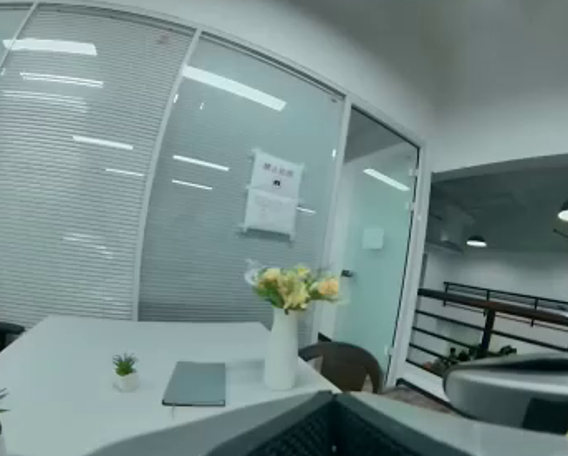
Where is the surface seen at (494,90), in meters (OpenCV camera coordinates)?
(1.906, -1.424, 1.772)

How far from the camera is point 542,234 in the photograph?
2128mm

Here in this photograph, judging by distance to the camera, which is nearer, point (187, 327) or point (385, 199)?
point (187, 327)

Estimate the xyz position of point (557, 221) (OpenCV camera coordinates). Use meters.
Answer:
(3.299, -0.233, 1.990)

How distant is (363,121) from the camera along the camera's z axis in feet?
6.60

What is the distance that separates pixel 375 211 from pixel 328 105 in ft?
3.43

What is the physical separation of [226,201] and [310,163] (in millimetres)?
617

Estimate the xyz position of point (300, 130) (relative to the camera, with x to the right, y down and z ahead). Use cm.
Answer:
(9.6, -65.3, 165.3)

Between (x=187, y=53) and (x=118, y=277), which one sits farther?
(x=187, y=53)

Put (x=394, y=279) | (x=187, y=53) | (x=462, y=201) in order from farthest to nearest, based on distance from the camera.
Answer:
(x=462, y=201)
(x=394, y=279)
(x=187, y=53)

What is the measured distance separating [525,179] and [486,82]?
1.34 meters

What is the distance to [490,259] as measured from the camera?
106.45 inches

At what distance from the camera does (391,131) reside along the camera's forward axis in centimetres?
210.3

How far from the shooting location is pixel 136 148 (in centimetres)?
125.7

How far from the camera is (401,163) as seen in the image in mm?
2285

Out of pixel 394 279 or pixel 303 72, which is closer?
pixel 303 72

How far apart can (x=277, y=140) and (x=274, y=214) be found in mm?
473

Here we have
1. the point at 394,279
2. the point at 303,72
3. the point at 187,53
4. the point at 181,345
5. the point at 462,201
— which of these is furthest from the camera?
the point at 462,201

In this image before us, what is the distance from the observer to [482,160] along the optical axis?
5.916ft

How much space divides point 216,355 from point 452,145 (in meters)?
2.62

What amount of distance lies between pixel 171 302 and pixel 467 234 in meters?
3.70

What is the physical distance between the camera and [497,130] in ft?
5.61

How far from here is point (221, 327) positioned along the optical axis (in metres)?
1.12
